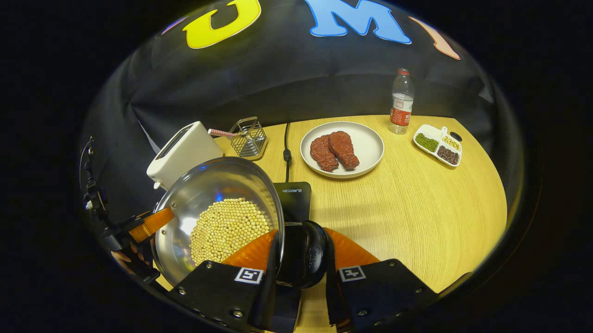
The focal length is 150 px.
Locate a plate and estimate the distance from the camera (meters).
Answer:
[366,148], 0.343 meters

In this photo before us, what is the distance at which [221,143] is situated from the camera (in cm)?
52.2

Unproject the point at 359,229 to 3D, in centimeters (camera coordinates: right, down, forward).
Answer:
(10.8, 11.7, 22.5)

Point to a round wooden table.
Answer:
(417,208)

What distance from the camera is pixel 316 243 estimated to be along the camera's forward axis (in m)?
0.108

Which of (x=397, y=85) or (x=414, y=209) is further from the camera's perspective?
(x=397, y=85)

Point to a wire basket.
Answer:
[250, 136]

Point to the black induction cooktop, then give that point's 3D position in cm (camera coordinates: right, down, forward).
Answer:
(292,199), at (-0.9, 5.4, 23.6)

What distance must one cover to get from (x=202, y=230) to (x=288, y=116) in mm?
461

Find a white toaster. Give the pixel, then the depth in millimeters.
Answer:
(183, 150), 273 millimeters

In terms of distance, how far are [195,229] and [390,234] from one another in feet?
1.165

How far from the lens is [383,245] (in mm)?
189

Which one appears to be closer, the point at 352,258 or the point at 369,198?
the point at 352,258

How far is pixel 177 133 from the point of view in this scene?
1.059 ft

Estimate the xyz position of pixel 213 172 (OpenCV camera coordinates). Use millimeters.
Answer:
(-151, 5, 239)

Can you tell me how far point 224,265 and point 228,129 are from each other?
581mm

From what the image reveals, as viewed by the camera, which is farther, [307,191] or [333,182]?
[333,182]

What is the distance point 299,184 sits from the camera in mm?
257

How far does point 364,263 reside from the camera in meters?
0.072

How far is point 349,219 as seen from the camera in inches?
9.60

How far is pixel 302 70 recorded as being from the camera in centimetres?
34.8

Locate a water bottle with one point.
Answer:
[401, 101]

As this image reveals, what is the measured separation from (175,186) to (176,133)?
0.228 m
